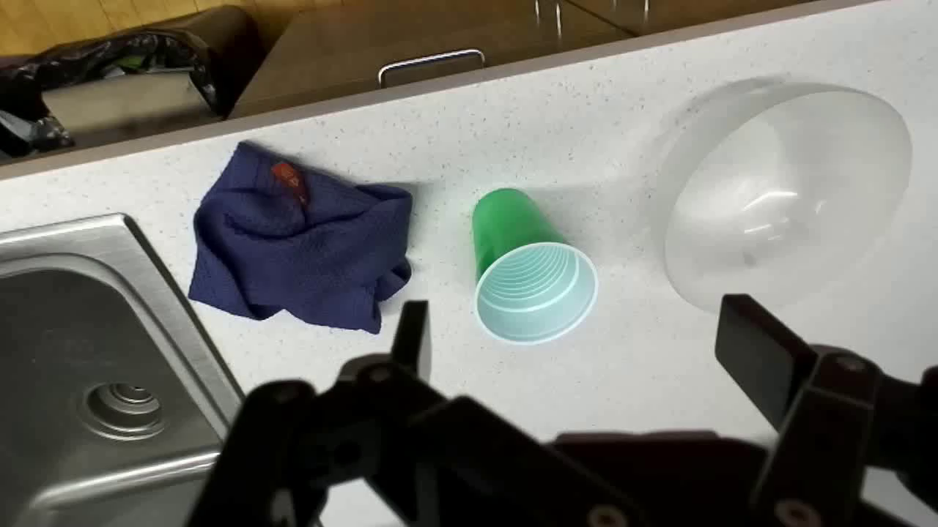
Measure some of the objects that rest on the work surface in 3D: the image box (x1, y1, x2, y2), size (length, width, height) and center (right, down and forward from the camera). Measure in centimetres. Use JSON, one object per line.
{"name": "blue cloth", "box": [189, 143, 412, 334], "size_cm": [16.5, 13.7, 5.8], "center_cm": [-12.8, -1.3, 43.4]}
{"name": "green plastic cup", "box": [473, 189, 598, 345], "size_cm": [9.3, 8.8, 11.9], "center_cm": [3.9, -0.6, 43.2]}

